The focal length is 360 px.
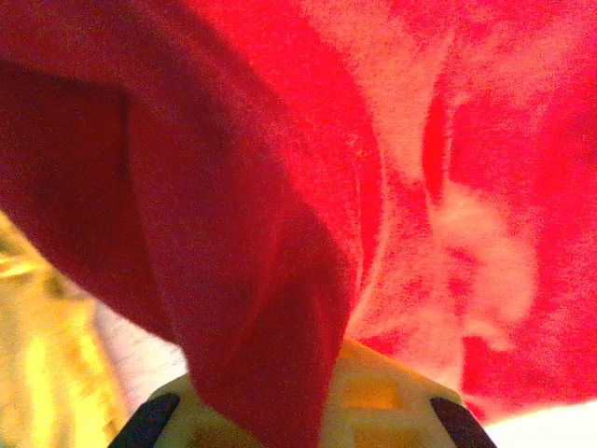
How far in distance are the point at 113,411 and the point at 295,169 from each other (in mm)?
168

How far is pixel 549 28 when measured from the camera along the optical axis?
169 millimetres

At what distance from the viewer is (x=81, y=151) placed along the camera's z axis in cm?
16.2

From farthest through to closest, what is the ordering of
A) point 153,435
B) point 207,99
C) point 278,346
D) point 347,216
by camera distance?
point 347,216, point 207,99, point 278,346, point 153,435

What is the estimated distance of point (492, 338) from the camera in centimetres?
20.0

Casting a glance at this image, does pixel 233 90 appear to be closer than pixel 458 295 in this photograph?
Yes

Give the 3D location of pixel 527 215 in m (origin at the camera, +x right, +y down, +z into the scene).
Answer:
(0.120, -0.004, 0.188)

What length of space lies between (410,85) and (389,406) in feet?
0.490

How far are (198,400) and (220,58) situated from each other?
143 millimetres

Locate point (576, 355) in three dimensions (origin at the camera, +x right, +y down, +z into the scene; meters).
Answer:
(0.150, 0.071, 0.194)

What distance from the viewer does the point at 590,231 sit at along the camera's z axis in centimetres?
18.5

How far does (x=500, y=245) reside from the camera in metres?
0.192

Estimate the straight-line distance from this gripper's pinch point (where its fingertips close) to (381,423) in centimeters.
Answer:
3.8

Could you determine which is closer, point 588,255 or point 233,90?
point 233,90

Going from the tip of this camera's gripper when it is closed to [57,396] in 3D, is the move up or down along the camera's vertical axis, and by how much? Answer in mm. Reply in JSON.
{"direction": "down", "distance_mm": 49}

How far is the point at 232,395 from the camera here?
0.236ft

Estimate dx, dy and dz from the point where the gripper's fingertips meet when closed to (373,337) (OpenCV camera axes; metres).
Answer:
(0.039, 0.027, 0.103)

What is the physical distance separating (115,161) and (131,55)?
4.7 centimetres

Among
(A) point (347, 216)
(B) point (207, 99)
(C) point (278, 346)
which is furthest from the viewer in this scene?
(A) point (347, 216)

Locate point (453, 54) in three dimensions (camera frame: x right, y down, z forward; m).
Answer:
(0.074, -0.080, 0.171)

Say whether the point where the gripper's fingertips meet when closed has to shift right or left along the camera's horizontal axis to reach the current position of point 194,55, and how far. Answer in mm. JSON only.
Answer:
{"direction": "left", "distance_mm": 46}

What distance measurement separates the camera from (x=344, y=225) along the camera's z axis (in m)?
0.178

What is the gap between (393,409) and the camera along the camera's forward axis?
0.062 metres

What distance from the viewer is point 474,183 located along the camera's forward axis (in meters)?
0.184

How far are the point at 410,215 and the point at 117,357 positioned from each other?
0.192 meters

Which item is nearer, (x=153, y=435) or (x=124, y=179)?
(x=153, y=435)

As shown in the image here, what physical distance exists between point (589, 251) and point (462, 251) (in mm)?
64
